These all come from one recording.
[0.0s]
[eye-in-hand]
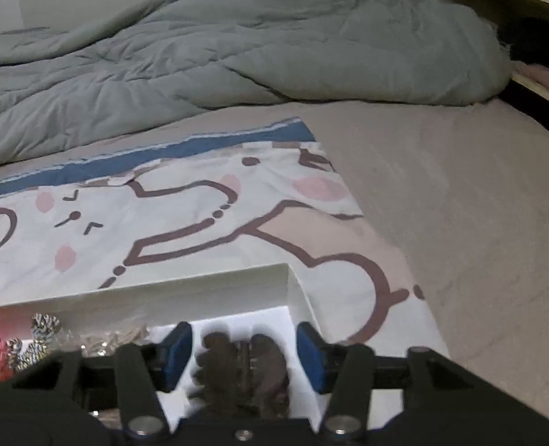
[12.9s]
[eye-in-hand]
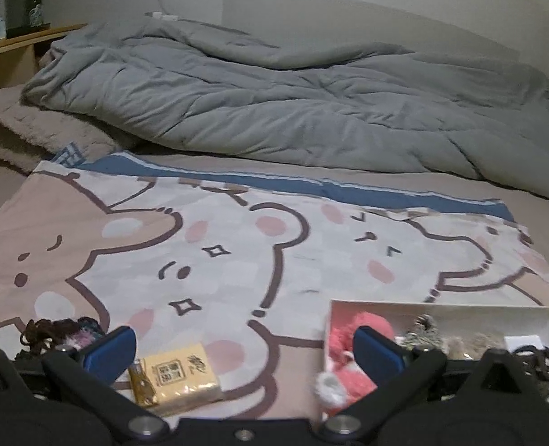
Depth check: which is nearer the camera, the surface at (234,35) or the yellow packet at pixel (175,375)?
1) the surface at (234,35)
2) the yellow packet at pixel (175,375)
2) the yellow packet at pixel (175,375)
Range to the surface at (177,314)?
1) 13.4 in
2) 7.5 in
1) 13.4 in
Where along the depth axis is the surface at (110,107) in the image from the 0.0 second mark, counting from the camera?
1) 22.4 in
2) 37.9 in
1) 22.4 in
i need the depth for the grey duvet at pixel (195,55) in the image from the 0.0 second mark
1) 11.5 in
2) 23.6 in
2) 23.6 in
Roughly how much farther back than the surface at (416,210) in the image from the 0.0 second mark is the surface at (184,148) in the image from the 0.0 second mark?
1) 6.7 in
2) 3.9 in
2) 3.9 in
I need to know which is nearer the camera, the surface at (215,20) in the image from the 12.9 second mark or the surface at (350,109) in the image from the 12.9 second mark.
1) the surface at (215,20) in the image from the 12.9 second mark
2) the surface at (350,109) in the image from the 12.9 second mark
2) the surface at (350,109) in the image from the 12.9 second mark
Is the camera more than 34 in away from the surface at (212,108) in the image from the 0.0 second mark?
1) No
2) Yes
1) No
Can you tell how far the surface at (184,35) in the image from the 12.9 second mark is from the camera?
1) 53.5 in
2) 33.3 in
2) 33.3 in
